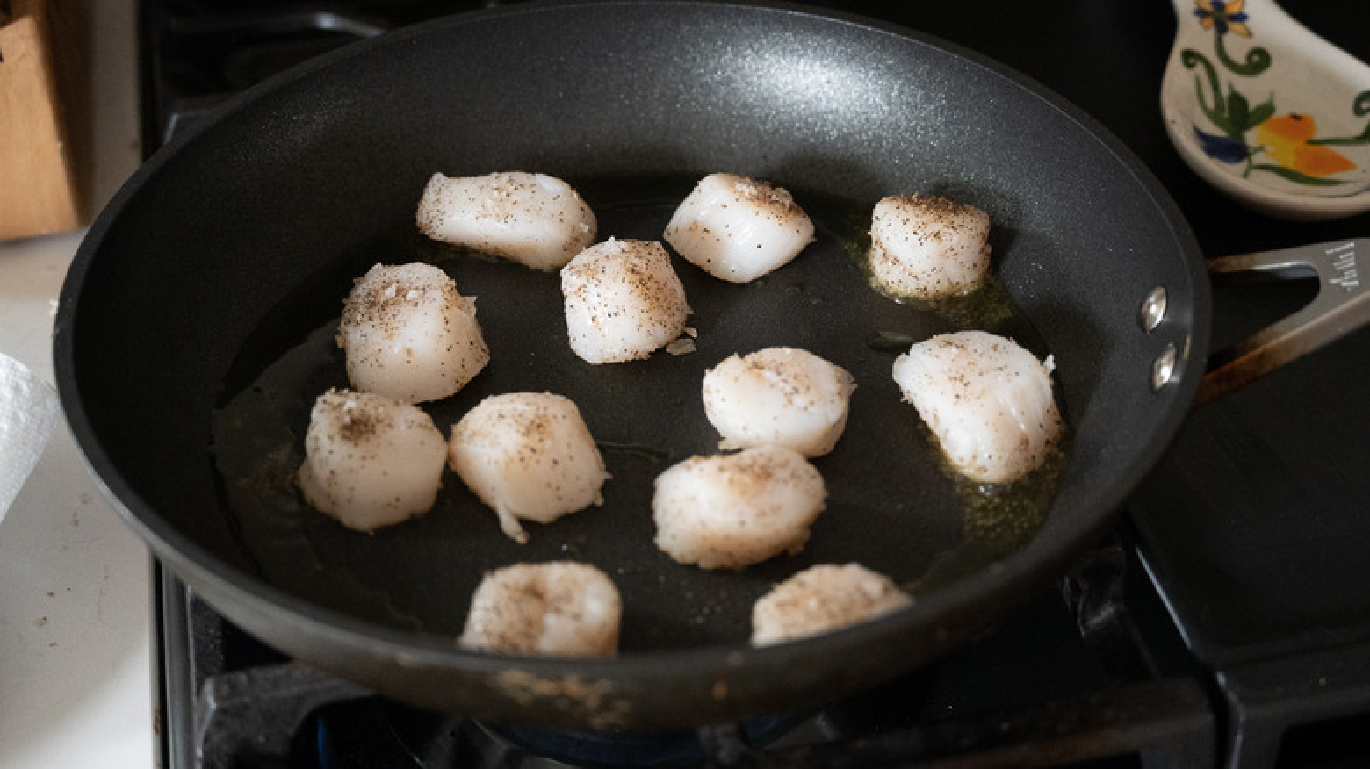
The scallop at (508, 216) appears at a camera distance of 49.2 centimetres.
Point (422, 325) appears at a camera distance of 45.9 centimetres.
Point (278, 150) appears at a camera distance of 49.0 centimetres.
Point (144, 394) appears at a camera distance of 44.5 centimetres.
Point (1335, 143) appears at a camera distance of 55.3 centimetres.
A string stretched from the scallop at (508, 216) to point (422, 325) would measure 4.7 centimetres.
